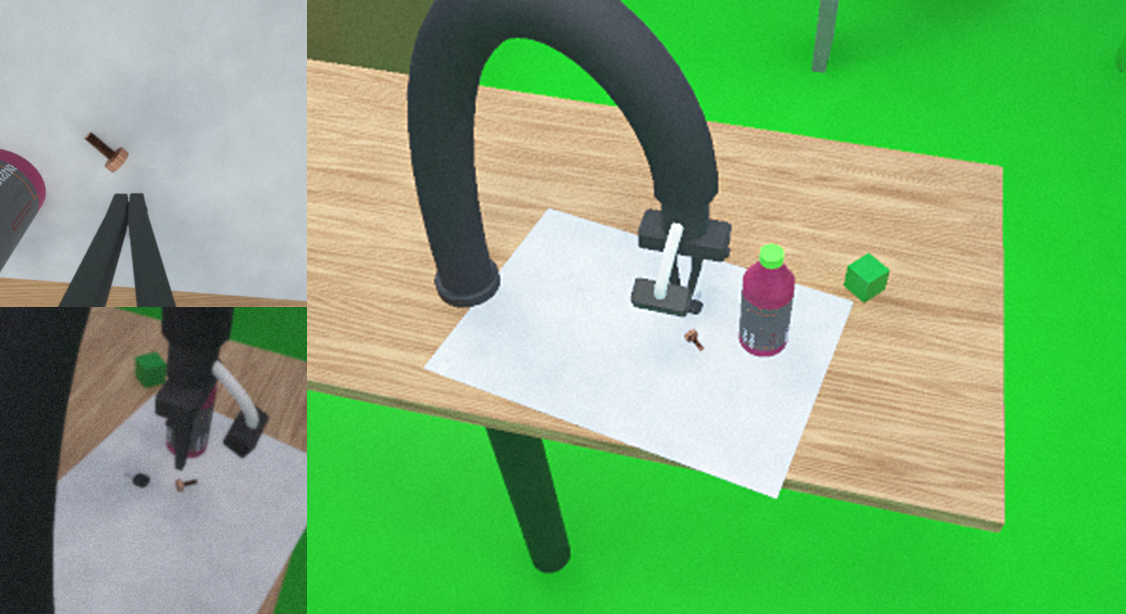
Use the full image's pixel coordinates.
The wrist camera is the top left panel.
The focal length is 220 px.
Q: Sideways move to line up with the bolt, please.
A: 1.7 cm to the left
Q: Suppose you drive the end effector forward by 2.3 cm. Would you still come up short of the bolt?
a. Yes
b. No
A: a
Q: Compute the up-down displacement of the bolt from the gripper's pointing axis in the gripper's own frame.
A: 0.5 cm up
